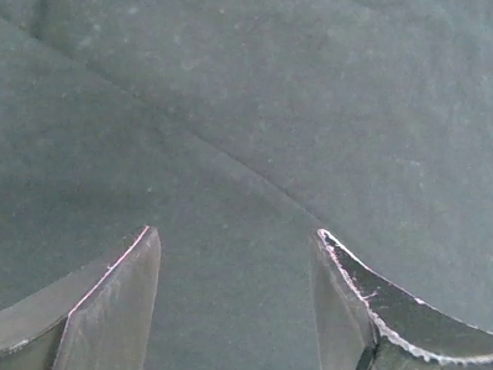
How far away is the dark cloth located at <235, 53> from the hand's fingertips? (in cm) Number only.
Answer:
9.5
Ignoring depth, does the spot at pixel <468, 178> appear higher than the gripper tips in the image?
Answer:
yes
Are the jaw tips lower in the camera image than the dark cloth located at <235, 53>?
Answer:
yes
